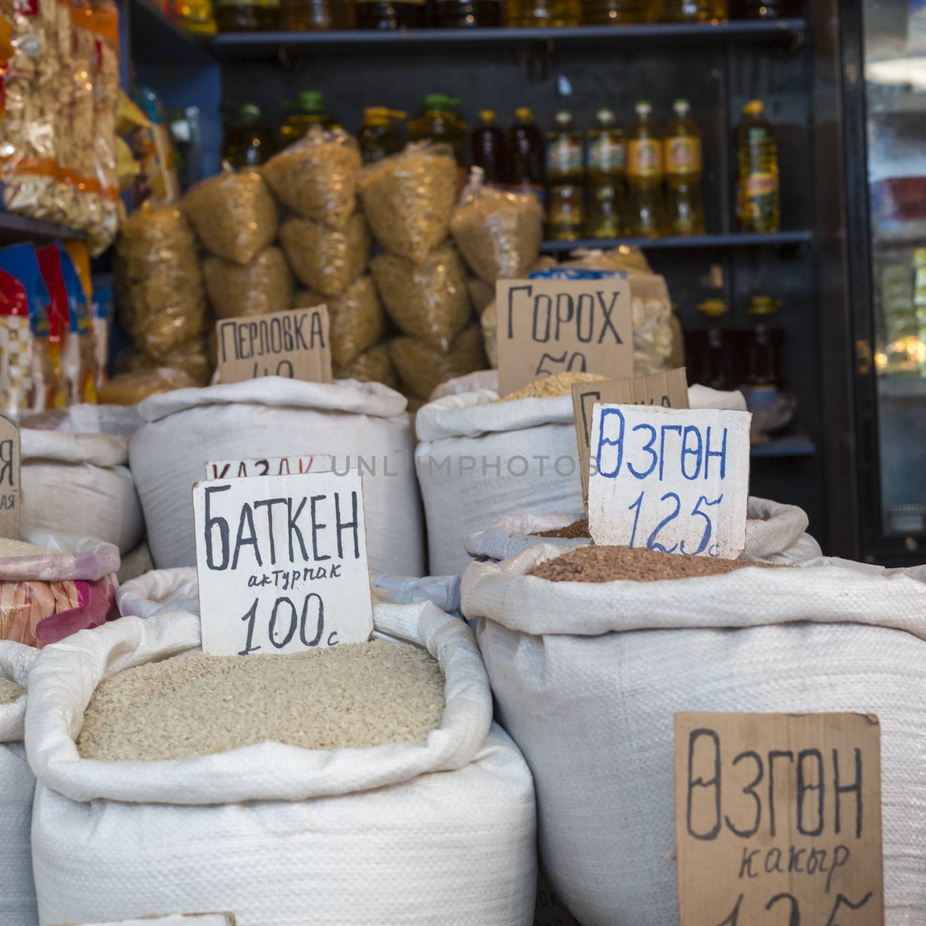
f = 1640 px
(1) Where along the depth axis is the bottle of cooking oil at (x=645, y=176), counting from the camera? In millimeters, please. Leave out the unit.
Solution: 3810
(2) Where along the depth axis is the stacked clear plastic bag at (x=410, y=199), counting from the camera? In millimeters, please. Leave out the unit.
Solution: 3161
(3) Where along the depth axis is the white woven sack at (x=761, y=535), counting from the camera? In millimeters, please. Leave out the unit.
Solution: 2210
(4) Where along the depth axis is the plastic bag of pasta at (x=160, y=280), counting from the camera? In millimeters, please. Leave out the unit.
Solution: 3269
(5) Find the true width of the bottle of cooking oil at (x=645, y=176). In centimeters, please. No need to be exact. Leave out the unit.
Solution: 8
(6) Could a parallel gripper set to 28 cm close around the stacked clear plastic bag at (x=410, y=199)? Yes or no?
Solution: yes
